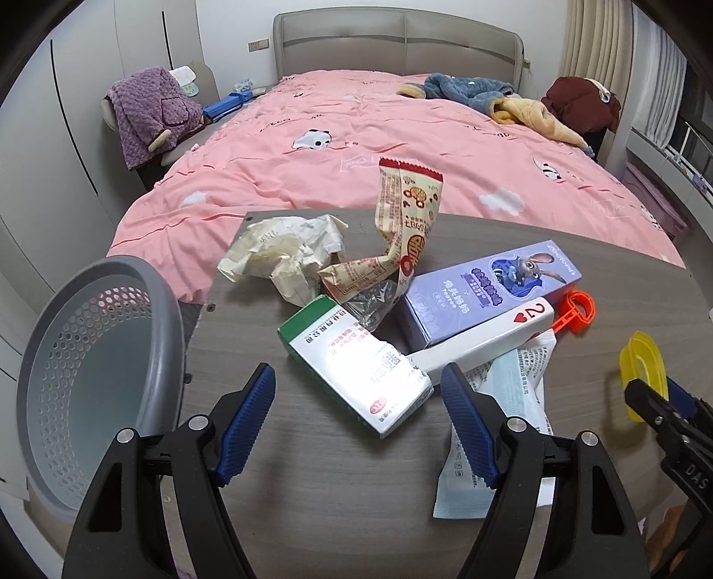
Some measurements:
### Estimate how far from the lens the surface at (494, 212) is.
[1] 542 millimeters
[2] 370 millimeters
2

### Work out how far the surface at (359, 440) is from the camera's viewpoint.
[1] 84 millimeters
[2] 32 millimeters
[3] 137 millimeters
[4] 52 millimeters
3

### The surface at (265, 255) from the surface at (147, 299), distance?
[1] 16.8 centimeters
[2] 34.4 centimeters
1

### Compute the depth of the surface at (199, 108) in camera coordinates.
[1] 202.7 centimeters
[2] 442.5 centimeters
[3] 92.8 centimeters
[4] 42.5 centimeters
3

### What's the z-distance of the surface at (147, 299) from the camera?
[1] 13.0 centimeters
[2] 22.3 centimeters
2

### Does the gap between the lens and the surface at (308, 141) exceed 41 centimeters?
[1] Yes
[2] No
1

